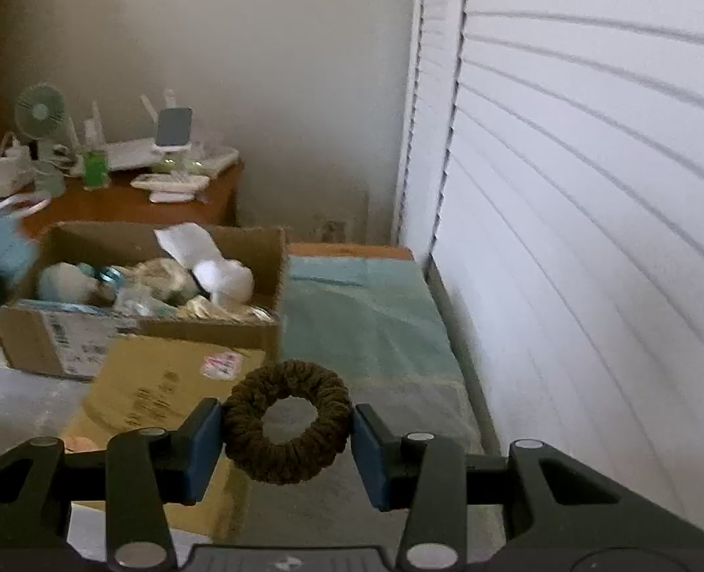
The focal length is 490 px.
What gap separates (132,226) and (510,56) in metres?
0.345

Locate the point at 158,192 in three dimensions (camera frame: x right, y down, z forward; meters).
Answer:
(-0.320, -0.158, 0.771)

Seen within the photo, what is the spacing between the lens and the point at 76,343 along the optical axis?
0.305m

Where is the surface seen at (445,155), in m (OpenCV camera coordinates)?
(0.102, -0.139, 0.514)

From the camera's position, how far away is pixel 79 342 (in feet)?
0.999

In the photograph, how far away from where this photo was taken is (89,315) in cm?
29.4

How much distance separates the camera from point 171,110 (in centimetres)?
76.6

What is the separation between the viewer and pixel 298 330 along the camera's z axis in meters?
0.404

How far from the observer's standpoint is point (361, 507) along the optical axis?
26.3 cm

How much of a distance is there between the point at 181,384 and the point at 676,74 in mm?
284

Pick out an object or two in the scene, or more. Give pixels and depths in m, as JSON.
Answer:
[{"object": "cardboard box", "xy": [146, 322], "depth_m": 0.297}, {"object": "brown scrunchie", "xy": [287, 422], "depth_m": 0.315}, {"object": "yellow package", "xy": [165, 380], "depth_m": 0.257}]

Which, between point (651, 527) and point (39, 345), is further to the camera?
point (39, 345)

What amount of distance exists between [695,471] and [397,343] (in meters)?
0.275

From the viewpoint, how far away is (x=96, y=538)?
19.3 cm

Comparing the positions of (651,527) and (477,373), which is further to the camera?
(477,373)

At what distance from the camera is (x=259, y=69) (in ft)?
3.014

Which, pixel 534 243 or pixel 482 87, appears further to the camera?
pixel 482 87

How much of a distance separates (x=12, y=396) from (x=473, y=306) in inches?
15.03
